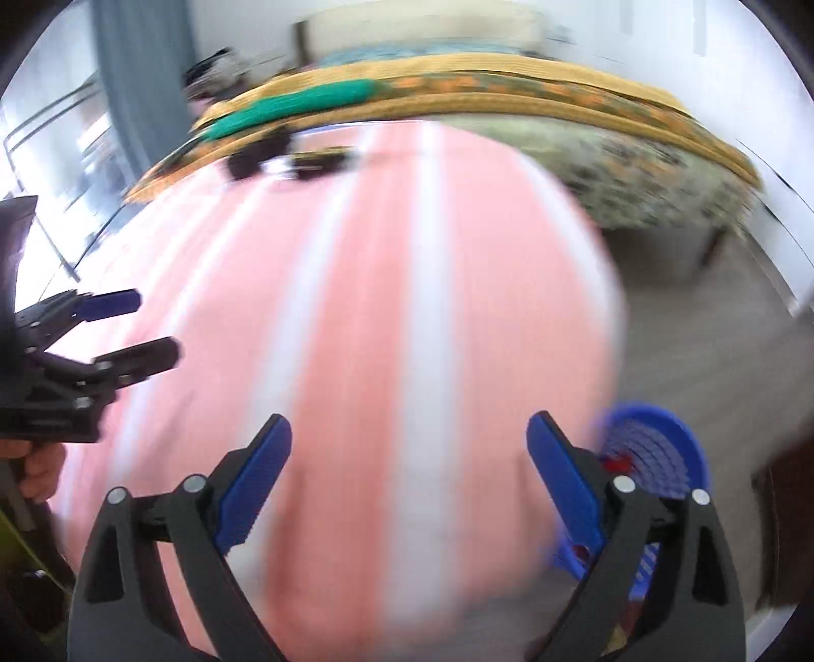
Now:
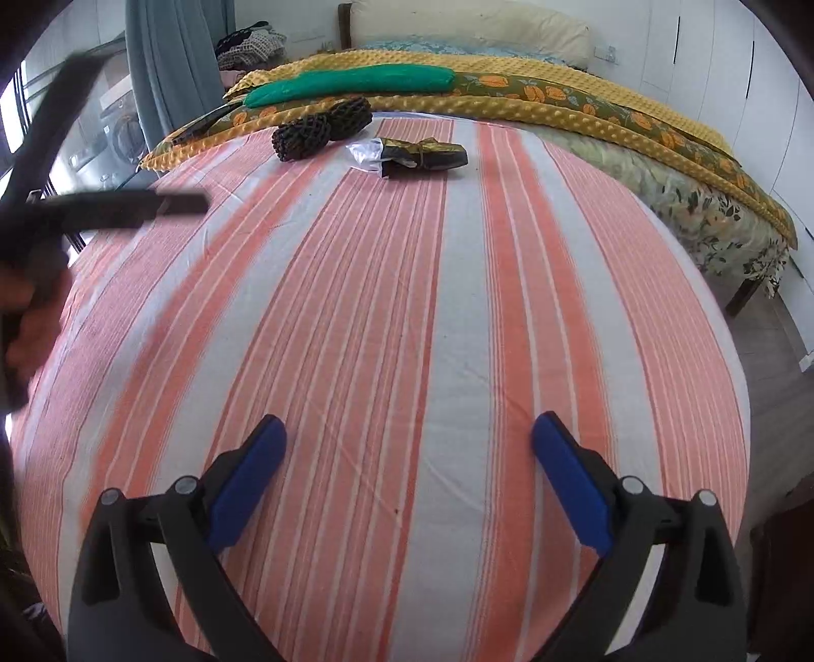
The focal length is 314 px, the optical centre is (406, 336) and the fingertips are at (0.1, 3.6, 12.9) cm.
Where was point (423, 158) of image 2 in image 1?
[326, 161]
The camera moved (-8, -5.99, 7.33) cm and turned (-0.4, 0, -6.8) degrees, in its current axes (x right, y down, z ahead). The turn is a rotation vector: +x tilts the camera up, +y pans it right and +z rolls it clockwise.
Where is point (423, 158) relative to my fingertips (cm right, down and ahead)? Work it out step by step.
In image 1: (326, 161)
Lens distortion: too large to triangulate
Depth ≈ 21.4 cm
Right of the camera ≈ 1.3 cm
Down from the camera ≈ -13.7 cm
Offset = (right, down, depth) - fingertips = (1.3, -13.7, 21.4) - (0.1, 3.6, 12.9) = (1.2, -17.3, 8.5) cm
Is that point where the fingertips would close? no
